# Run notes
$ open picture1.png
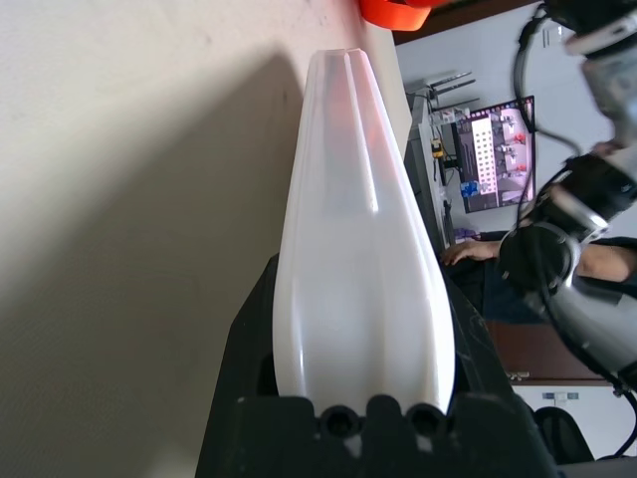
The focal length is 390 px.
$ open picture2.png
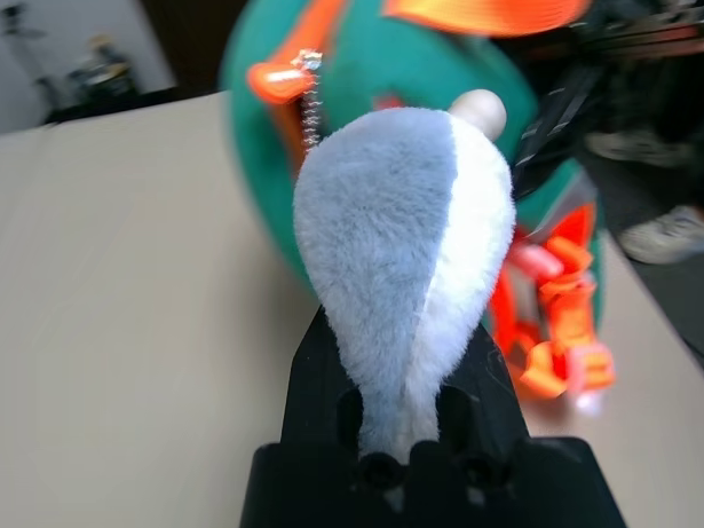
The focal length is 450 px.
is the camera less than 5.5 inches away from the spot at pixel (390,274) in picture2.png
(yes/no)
yes

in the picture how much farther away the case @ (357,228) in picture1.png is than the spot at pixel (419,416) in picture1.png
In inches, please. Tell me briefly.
I'd say 1.1 inches.

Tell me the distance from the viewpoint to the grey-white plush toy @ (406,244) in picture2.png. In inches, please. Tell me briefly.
Roughly 3.3 inches.

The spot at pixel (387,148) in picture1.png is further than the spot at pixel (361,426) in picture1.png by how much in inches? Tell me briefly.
Depth difference is 2.0 inches.

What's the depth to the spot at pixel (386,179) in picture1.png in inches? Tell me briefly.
Depth: 4.0 inches.

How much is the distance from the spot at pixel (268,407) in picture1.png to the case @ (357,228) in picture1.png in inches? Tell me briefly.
About 1.7 inches, straight-line.

